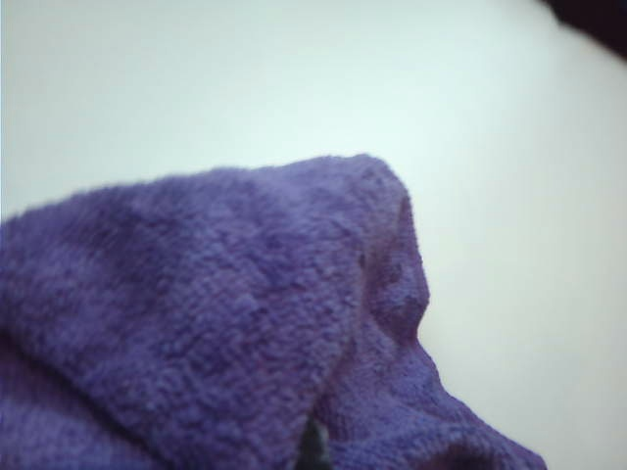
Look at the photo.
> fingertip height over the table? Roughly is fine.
4 inches.
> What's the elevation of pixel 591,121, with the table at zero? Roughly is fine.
0 inches.
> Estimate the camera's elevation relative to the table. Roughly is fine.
8 inches.
